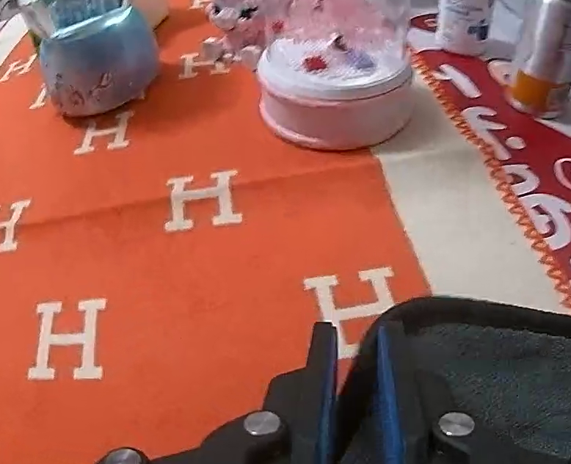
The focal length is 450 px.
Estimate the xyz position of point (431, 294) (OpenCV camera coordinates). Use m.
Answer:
(0.071, 0.031, 0.213)

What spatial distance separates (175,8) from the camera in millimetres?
490

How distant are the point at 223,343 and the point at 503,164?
8.30 inches

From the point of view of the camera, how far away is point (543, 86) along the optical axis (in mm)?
291

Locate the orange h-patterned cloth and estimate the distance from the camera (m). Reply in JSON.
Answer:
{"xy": [96, 240], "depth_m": 0.253}

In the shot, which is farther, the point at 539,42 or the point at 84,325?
the point at 539,42

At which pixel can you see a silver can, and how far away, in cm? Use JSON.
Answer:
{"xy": [547, 49], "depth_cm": 27.1}

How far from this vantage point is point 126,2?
0.30 metres

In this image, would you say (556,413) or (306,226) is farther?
(306,226)

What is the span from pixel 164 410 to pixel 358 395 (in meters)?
0.09

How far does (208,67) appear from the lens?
37.8 cm

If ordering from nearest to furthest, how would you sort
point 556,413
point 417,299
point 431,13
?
point 556,413
point 417,299
point 431,13

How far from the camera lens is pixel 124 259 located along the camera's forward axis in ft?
0.79

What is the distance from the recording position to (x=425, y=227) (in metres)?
0.24

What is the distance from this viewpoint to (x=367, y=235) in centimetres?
24.1

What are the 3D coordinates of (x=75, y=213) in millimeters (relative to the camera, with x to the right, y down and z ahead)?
(-137, -11, 270)

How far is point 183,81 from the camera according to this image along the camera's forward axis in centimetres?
36.5

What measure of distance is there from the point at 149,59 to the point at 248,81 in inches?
3.39

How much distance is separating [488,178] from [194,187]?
185 mm
